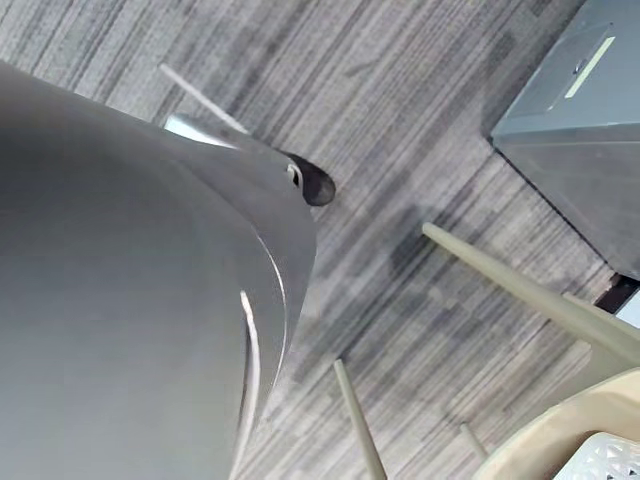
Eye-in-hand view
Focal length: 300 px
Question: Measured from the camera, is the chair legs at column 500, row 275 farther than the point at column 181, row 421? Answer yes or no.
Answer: Yes

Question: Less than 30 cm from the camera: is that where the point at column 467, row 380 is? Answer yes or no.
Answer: No

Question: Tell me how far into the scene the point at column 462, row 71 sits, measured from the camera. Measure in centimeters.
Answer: Its depth is about 58.8 cm.

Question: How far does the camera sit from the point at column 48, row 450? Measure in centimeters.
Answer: 7.0 cm.

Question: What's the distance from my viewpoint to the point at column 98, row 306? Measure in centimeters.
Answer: The depth is 8.5 cm.

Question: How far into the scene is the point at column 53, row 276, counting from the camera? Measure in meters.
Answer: Roughly 0.076 m from the viewpoint.

